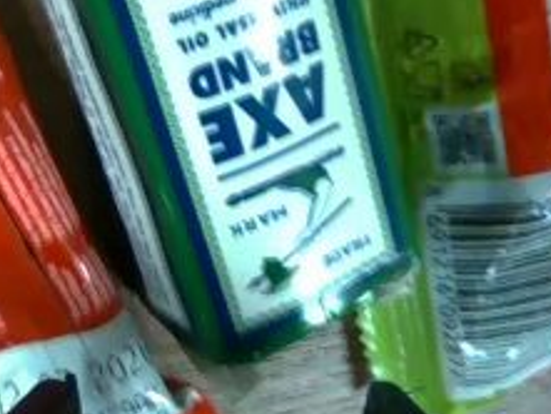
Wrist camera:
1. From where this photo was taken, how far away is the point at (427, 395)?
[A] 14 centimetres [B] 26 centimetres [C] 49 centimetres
A
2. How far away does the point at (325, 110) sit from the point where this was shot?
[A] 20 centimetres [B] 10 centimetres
B
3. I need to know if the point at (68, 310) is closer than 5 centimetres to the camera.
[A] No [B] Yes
A
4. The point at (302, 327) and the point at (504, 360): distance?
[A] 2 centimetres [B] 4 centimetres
B
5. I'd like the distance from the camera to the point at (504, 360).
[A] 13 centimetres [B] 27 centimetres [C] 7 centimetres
A
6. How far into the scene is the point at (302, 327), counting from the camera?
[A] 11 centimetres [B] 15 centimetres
A
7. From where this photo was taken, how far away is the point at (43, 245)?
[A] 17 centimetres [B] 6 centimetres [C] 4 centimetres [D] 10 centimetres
D
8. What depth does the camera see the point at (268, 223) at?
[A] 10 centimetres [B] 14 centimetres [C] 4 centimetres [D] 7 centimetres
A
